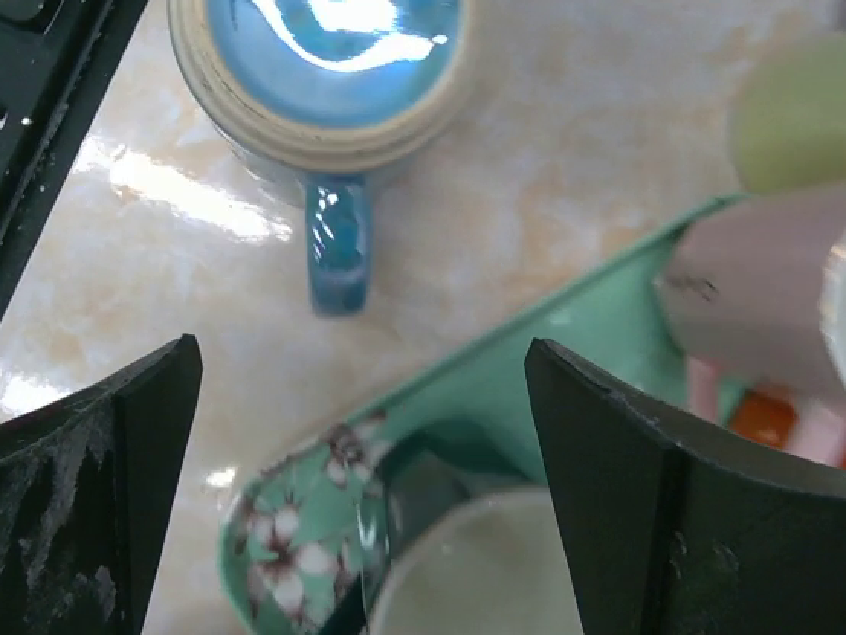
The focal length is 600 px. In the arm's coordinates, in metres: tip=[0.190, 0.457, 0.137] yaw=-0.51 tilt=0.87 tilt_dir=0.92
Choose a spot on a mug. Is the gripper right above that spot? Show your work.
Mug: pixel (326, 20)
Where the gripper would land: (325, 317)
Offset right in the picture ~ -0.010 m
Offset up in the picture ~ 0.083 m
Picture right, in the arm's axes = (cos(yaw), sin(yaw)) = (cos(-0.51), sin(-0.51)) = (0.873, -0.488)
Picture up, in the arm's axes = (-sin(yaw), cos(yaw)) = (0.488, 0.873)
Move = offset right * picture right + offset up * picture up = -0.010 * (0.873, -0.488) + 0.083 * (0.488, 0.873) = (0.032, 0.077) m
New position = tip + move = (0.190, 0.457) + (0.032, 0.077) = (0.222, 0.534) m
Length of the move = sqrt(0.032**2 + 0.077**2) = 0.083 m
Lined up (within 0.02 m)? 0.083 >= 0.02, so no
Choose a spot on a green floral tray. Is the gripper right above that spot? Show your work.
Green floral tray: pixel (289, 539)
Where the gripper would land: (325, 317)
Offset right in the picture ~ -0.016 m
Offset up in the picture ~ -0.098 m
Picture right, in the arm's axes = (cos(yaw), sin(yaw)) = (cos(-0.51), sin(-0.51)) = (0.873, -0.488)
Picture up, in the arm's axes = (-sin(yaw), cos(yaw)) = (0.488, 0.873)
Move = offset right * picture right + offset up * picture up = -0.016 * (0.873, -0.488) + (-0.098) * (0.488, 0.873) = (-0.062, -0.078) m
New position = tip + move = (0.190, 0.457) + (-0.062, -0.078) = (0.128, 0.379) m
Length of the move = sqrt((-0.062)**2 + (-0.078)**2) = 0.100 m
Lined up (within 0.02 m)? 0.100 >= 0.02, so no
